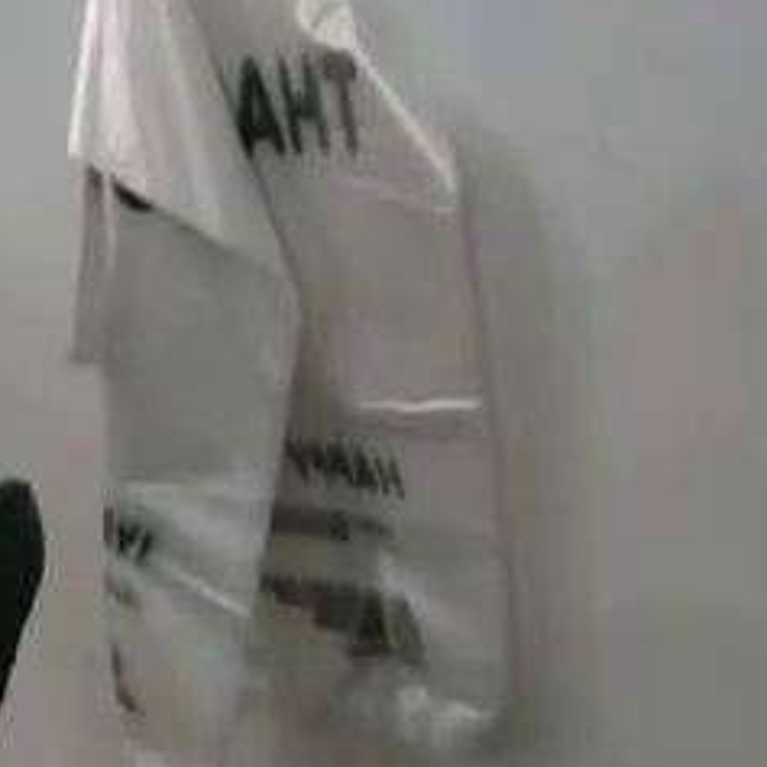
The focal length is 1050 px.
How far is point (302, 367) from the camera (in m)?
0.509
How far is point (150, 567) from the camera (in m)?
0.533
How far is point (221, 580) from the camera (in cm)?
52.1
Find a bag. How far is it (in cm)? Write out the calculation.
Pixel: (283, 296)
Edge pixels: (84, 281), (464, 240)
Size in pixels = sqrt((464 - 84)**2 + (281 - 240)**2) = 382 px
Physical size ~ 18.3 cm
Depth = focal length * physical size / size in pixels = 1050 * 18.3 / 382 = 50.3 cm
